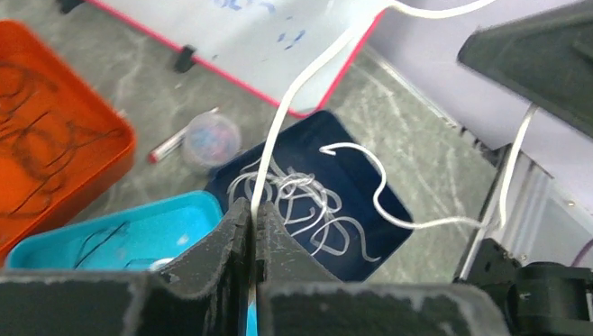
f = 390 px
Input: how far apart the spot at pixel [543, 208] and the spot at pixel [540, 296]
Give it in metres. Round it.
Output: 0.28 metres
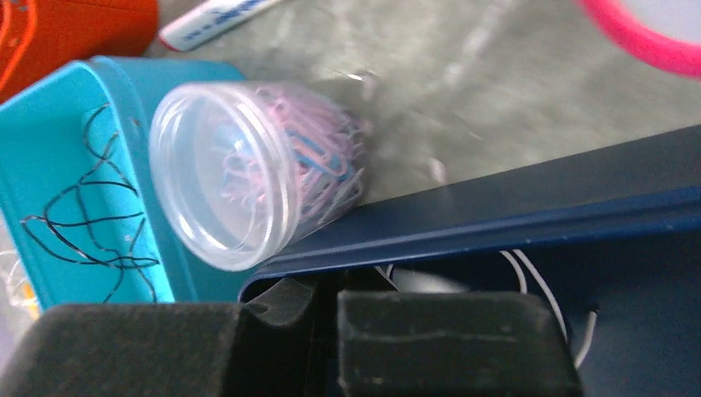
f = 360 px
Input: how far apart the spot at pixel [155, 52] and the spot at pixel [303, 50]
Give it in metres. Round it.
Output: 0.10 metres
